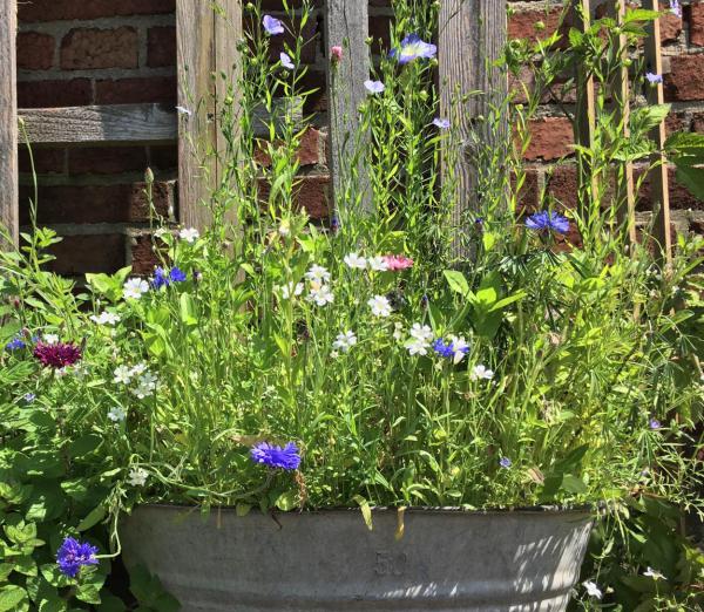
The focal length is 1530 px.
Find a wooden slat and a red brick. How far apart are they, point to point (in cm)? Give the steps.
Wooden slat: pixel (101, 124), depth: about 214.9 cm
Red brick: pixel (96, 203), depth: about 223.4 cm
Difference in the image plane: about 10.7 cm
Depth difference = 223.4 - 214.9 = 8.5 cm
Straight-line distance = sqrt(difference in the image plane^2 + depth difference^2) = sqrt(10.7^2 + 8.5^2) = 13.7 cm
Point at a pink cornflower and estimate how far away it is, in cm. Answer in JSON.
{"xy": [58, 354], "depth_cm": 158.7}
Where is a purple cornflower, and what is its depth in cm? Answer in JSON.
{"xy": [413, 49], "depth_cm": 164.1}
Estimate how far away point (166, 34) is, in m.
2.202
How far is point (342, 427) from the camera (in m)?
1.565
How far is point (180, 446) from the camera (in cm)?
158.3
